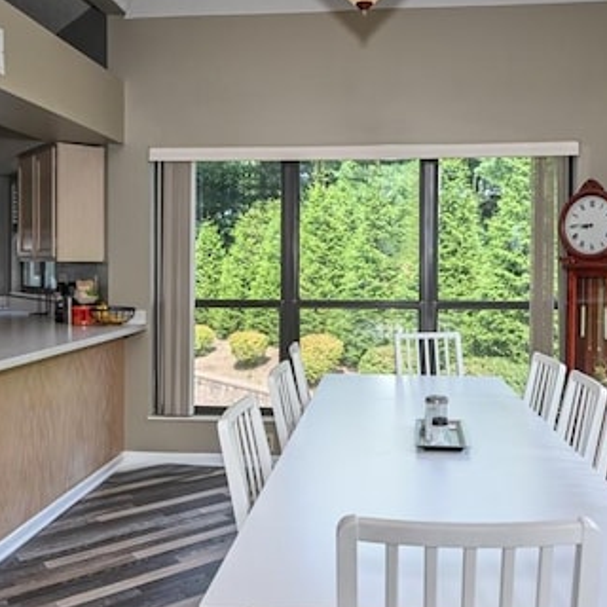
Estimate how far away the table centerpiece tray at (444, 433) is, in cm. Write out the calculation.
Opposite edges: (416, 436), (465, 436)
True size: about 16.6 cm
Size in pixels = 465 - 416 = 49 px
Focal length: about 670 px
Depth = focal length * true size / size in pixels = 670 * 16.6 / 49 = 227.0 cm
